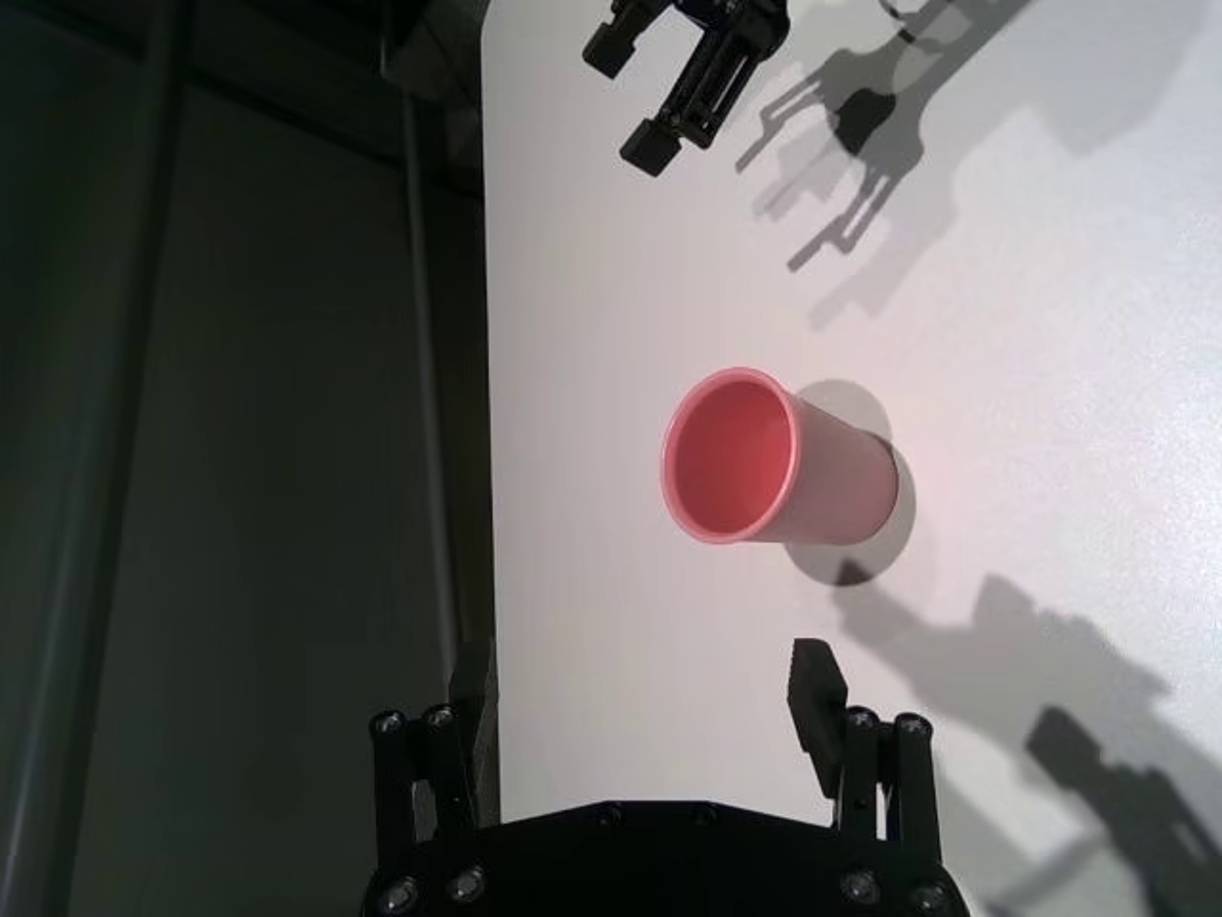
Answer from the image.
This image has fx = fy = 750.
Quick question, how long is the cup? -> 96 mm
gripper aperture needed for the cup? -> 59 mm
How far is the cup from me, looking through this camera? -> 329 mm
